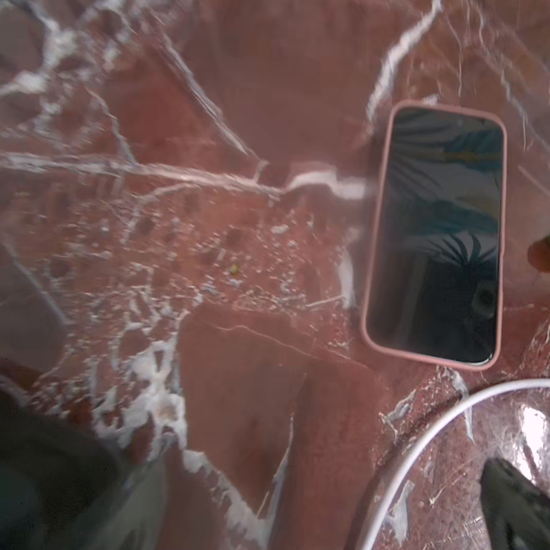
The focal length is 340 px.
(1) Could you tell me how long the pink-cased phone at (404, 104) is in the real world (millimetres)? Digits only.
Solution: 153
(2) Judging by the image, how wide do you think the pink-cased phone at (404, 104) is (millimetres)? Digits only.
Solution: 75
